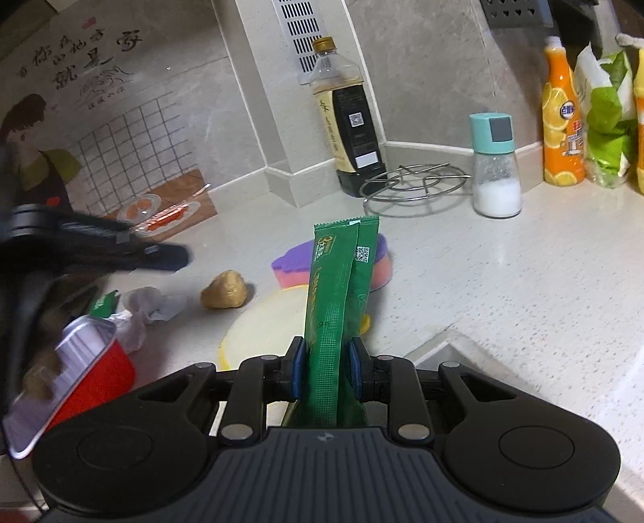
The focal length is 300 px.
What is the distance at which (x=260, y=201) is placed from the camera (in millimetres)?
629

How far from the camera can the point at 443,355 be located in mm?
181

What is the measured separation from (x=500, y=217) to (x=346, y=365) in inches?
11.08

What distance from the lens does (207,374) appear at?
0.082m

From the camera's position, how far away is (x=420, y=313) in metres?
0.221

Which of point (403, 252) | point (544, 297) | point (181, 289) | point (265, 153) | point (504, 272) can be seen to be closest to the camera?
point (544, 297)

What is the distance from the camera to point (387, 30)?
1.177 ft

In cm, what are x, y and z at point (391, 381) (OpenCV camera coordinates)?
(1.9, 3.0, 8.0)

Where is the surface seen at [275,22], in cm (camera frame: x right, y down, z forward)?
(-8.7, -42.7, 37.3)

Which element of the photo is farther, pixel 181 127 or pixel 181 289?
pixel 181 127

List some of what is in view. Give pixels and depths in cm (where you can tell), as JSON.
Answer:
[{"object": "salt shaker", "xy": [496, 169], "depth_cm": 27.6}, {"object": "purple-and-pink sponge", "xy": [290, 266], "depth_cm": 27.9}, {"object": "pale table", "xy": [503, 290], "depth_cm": 21.2}, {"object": "dark sauce bottle", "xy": [354, 133], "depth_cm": 41.7}, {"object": "wire trivet", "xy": [415, 185]}, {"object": "orange bottle", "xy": [562, 117], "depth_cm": 27.2}]

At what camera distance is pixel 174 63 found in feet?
1.562

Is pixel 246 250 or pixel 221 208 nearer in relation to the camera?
pixel 246 250

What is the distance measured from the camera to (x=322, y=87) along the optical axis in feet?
1.294

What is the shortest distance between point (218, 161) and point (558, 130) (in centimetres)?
65.6

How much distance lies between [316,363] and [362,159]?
0.392 metres

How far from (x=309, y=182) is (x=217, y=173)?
257 millimetres

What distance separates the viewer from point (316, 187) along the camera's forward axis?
516mm
